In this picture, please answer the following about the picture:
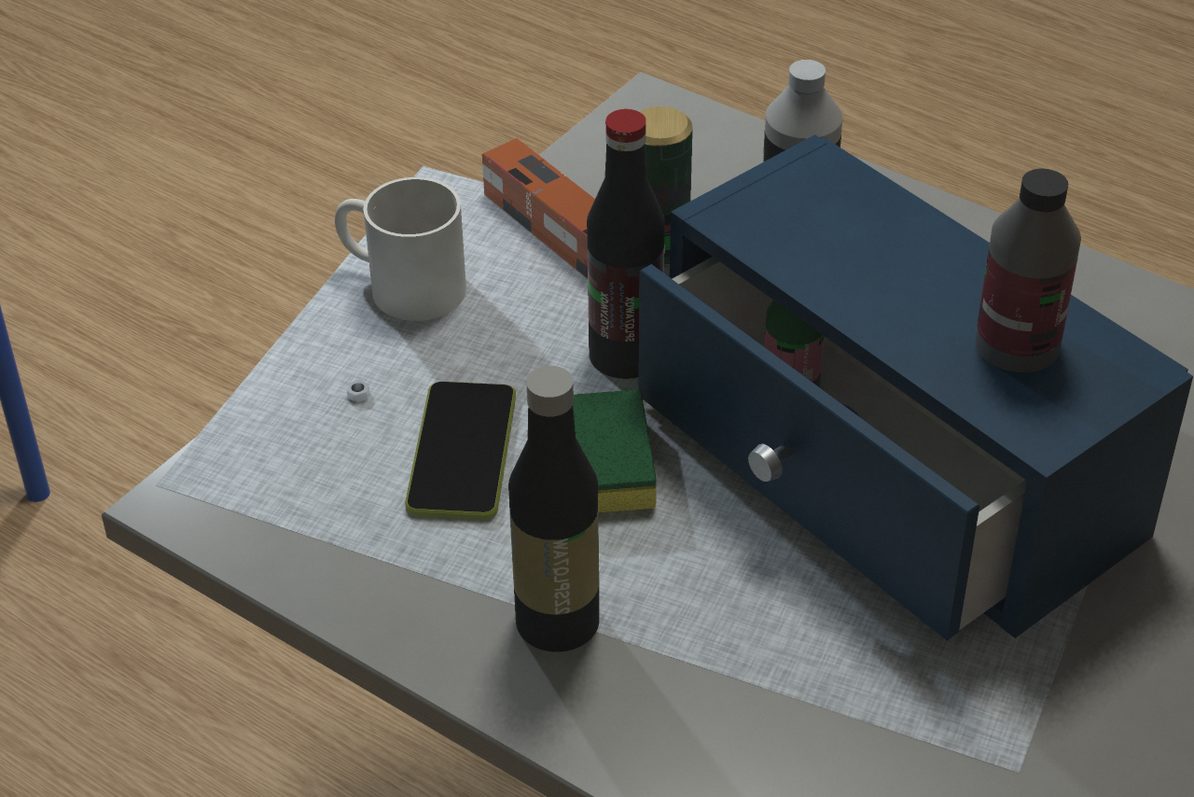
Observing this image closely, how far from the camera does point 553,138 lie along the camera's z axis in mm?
3050

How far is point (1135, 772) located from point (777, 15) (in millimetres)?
2081

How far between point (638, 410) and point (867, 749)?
13.33 inches

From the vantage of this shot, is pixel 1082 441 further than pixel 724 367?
No

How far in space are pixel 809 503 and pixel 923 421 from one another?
0.500 feet

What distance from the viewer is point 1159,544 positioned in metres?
1.539

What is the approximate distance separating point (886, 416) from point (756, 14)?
1783mm

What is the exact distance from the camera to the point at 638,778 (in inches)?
54.66

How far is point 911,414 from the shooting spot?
5.307ft

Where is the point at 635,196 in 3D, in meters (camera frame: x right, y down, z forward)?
(0.029, -0.152, 1.569)

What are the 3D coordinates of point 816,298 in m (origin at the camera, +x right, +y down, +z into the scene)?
(0.158, -0.072, 1.500)

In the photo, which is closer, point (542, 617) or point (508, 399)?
point (542, 617)

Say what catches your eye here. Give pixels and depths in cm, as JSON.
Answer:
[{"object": "bottle", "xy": [621, 246], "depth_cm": 158.4}, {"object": "sponge", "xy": [617, 448], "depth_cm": 157.4}]

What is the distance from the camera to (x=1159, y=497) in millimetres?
1513

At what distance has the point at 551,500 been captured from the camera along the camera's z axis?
137.0 cm

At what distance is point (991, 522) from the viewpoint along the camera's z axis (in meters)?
1.401

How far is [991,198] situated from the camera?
293.7 cm

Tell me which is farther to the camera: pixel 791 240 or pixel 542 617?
pixel 791 240
